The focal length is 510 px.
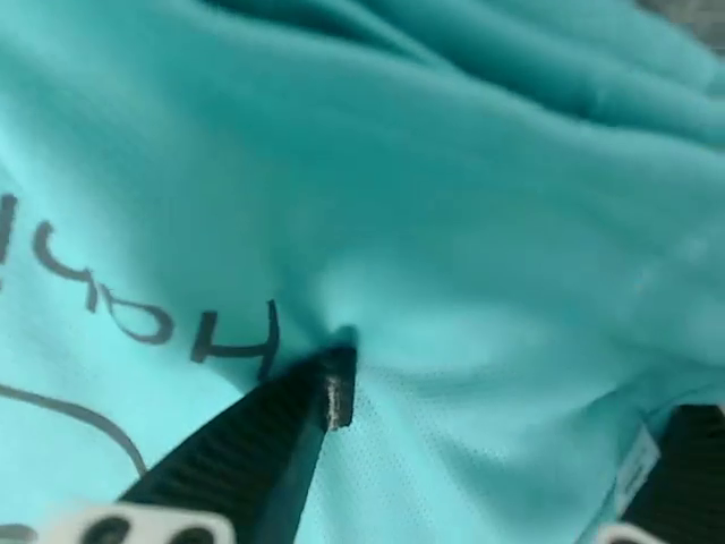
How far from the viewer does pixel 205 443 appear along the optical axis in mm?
92

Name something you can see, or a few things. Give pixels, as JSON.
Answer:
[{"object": "teal shirt", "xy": [454, 204]}]

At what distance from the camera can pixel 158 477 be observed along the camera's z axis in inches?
3.27

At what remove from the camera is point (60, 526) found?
7.0 cm

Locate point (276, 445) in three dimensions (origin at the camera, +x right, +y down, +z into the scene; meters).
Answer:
(-0.018, 0.032, 0.096)

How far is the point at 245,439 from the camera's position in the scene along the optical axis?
96mm

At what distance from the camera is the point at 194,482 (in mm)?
84

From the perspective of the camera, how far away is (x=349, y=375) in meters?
0.119

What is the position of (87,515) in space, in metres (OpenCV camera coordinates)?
(-0.039, 0.033, 0.070)

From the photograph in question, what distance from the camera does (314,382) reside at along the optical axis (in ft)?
0.378

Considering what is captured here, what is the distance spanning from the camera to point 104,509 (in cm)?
7.1
